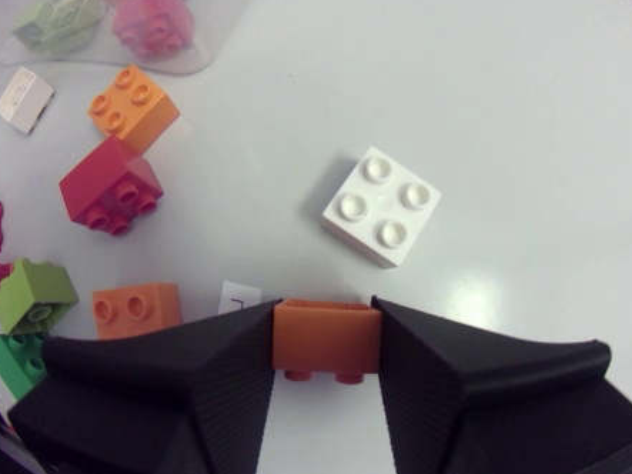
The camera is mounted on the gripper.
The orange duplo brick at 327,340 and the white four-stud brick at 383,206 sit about 49 millimeters from each other.
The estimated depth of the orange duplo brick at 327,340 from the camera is 86 millimeters.
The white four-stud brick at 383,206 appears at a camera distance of 108 millimeters.
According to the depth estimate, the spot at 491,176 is 130 millimeters from the camera.
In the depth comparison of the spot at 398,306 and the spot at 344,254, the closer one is the spot at 398,306.
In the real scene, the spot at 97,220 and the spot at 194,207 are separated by 41 millimeters, point to point.
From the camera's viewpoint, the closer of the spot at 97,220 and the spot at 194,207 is the spot at 97,220.
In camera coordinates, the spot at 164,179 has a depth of 129 millimeters.
